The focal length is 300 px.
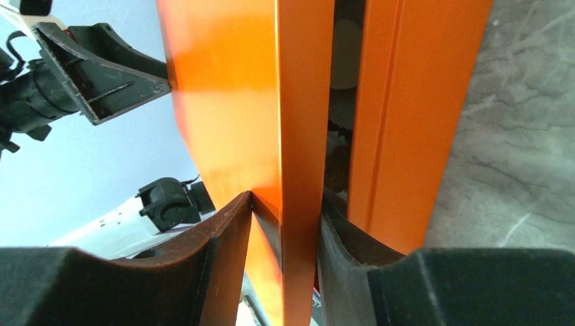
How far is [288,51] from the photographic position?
0.083 metres

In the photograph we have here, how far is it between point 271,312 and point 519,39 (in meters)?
0.161

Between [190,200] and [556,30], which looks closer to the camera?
[556,30]

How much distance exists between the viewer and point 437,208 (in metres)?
0.161

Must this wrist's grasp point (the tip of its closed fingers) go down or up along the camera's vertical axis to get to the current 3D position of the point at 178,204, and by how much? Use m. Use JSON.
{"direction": "down", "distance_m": 0.054}

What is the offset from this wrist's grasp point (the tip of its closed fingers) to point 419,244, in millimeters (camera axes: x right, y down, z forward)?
(82, 31, 27)

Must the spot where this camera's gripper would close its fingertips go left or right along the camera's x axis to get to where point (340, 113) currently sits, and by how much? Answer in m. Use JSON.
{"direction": "right", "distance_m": 0.034}

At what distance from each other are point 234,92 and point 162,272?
94mm

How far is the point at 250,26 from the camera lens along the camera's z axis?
9.8 centimetres

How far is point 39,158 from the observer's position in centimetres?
65.3

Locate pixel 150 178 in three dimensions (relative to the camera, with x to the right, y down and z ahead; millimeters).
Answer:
(-382, 45, 790)

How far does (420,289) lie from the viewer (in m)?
0.033

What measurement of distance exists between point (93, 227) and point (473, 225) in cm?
53.2

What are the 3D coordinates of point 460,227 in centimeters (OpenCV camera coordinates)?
(8.7, 3.4, 15.2)

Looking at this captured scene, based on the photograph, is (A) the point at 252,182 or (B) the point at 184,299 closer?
(B) the point at 184,299

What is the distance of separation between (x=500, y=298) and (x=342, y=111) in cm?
14.7

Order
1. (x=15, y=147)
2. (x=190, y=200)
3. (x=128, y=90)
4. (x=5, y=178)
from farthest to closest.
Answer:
(x=5, y=178) → (x=190, y=200) → (x=15, y=147) → (x=128, y=90)

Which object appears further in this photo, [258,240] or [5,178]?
[5,178]

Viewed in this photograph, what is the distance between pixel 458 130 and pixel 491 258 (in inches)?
4.75

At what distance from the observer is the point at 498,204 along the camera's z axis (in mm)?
131

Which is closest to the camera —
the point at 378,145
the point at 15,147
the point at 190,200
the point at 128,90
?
the point at 378,145

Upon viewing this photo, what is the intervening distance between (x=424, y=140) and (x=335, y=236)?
0.070 m

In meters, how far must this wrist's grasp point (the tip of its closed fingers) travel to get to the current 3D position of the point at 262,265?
0.036

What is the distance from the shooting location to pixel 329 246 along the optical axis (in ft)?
0.268

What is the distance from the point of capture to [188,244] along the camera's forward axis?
82mm

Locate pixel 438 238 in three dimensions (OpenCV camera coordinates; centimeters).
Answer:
(8.3, 4.4, 16.7)

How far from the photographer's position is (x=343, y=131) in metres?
0.172
